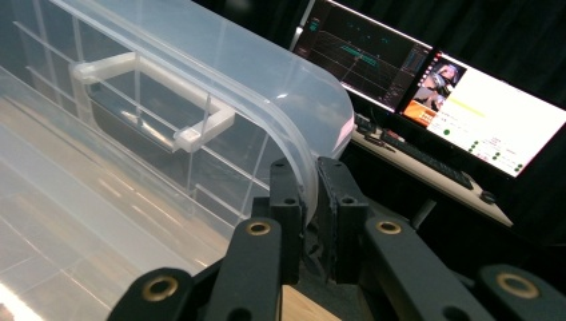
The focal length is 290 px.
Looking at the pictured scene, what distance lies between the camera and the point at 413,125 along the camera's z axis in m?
1.432

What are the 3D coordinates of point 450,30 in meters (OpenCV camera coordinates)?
(0.856, -0.663, 1.465)

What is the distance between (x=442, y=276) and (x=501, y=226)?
113.4 centimetres

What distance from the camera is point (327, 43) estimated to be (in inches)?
57.46

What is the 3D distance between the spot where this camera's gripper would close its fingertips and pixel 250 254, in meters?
0.056

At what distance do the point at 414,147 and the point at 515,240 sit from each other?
64.4 centimetres

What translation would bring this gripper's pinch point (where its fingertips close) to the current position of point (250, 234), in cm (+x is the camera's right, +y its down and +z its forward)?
(-1.6, 1.1, -4.5)

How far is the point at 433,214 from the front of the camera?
1.838m

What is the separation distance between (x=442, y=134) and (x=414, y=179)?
547 millimetres

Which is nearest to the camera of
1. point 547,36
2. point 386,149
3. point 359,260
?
point 359,260

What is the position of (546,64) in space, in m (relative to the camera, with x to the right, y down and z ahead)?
(1.279, -0.462, 1.397)

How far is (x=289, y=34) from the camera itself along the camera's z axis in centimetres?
167.1

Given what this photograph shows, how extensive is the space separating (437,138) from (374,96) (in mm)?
365

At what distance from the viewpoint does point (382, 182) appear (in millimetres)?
1864

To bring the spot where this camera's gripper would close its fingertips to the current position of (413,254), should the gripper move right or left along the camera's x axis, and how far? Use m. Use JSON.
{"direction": "right", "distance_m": 0.018}

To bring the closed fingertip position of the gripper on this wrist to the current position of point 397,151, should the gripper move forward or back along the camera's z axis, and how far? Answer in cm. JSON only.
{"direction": "forward", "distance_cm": 110.4}

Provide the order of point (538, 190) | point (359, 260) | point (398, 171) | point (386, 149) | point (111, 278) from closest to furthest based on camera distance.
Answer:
point (359, 260) < point (111, 278) < point (398, 171) < point (386, 149) < point (538, 190)

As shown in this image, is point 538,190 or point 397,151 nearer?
point 397,151

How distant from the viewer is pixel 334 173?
0.309 feet

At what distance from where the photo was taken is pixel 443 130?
138.0 cm

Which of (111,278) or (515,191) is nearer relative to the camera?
(111,278)

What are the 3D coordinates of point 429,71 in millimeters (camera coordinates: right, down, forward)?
(682, -413, 1341)

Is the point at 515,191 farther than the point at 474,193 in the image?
Yes

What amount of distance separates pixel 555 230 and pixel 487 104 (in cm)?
97.5

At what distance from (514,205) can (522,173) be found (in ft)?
1.563

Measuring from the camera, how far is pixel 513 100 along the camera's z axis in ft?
4.137

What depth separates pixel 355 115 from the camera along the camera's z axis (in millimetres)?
1469
